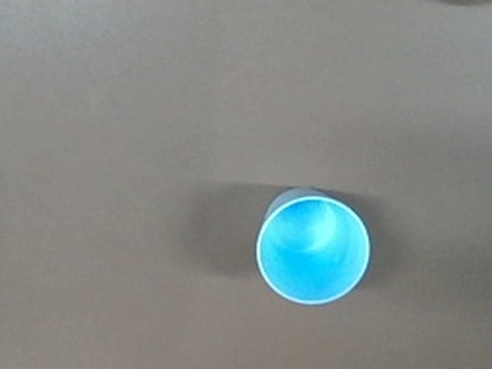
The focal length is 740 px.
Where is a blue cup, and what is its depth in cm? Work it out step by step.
Pixel: (312, 244)
Endpoints: (292, 301), (333, 199)
Size in the image = sqrt((333 - 292)**2 + (301 - 199)**2) = 110 px
True size ~ 8.5 cm
Distance = focal length * true size / size in the image = 740 * 8.5 / 110 = 57.2 cm
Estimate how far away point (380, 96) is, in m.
0.565
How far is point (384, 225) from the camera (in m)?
0.587
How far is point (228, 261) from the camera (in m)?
0.600
